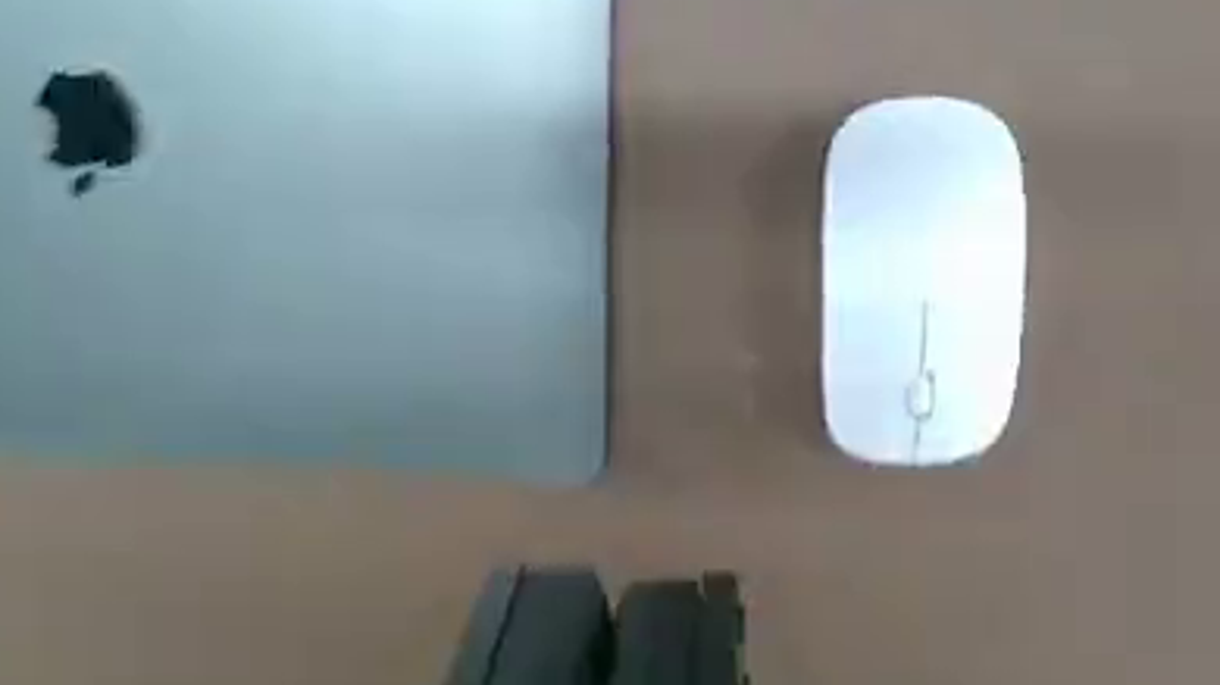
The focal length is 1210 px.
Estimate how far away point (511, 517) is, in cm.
39.0
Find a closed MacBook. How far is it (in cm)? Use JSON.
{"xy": [151, 104], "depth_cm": 35.7}
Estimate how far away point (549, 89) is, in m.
0.35
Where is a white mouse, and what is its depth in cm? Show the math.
Position in the image: (924, 276)
Edges: (924, 98), (924, 467)
Span in the image = 467 − 98 = 369 px
Actual span ≈ 11.2 cm
Depth = focal length × actual span / span in the image = 1210 × 11.2 / 369 = 36.7 cm
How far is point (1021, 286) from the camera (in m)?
0.35
